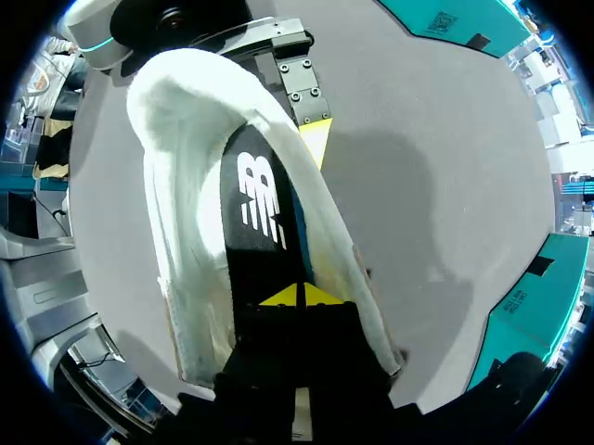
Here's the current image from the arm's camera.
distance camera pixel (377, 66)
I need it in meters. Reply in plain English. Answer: Pixel (377, 66) sits 0.149 m from the camera.
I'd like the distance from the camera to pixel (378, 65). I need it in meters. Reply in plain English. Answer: In this image, the depth of pixel (378, 65) is roughly 0.149 m.
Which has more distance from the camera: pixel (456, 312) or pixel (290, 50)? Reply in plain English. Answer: As for pixel (290, 50) and pixel (456, 312), the farther away is pixel (456, 312).
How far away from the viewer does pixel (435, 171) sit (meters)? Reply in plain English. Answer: The distance from the camera to pixel (435, 171) is 0.152 m.
